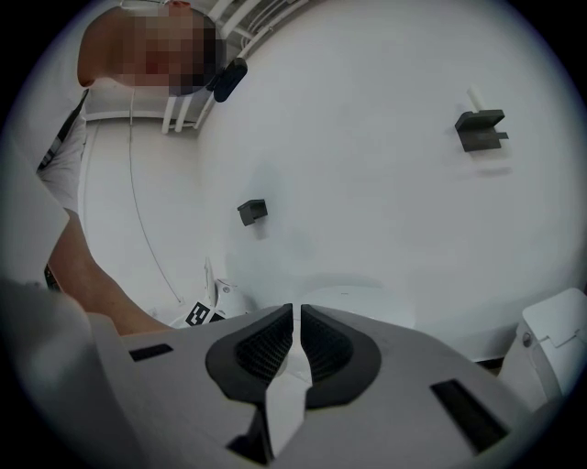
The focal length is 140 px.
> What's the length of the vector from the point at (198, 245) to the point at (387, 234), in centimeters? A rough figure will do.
About 196cm, straight-line.
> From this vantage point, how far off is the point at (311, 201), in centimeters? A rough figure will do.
It's roughly 67cm from the lens.
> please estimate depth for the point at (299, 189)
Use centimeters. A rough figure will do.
It's about 70cm away.
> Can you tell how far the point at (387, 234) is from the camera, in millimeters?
Close to 482mm.
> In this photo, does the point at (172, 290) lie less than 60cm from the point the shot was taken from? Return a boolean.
false
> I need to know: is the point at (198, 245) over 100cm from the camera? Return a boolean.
true
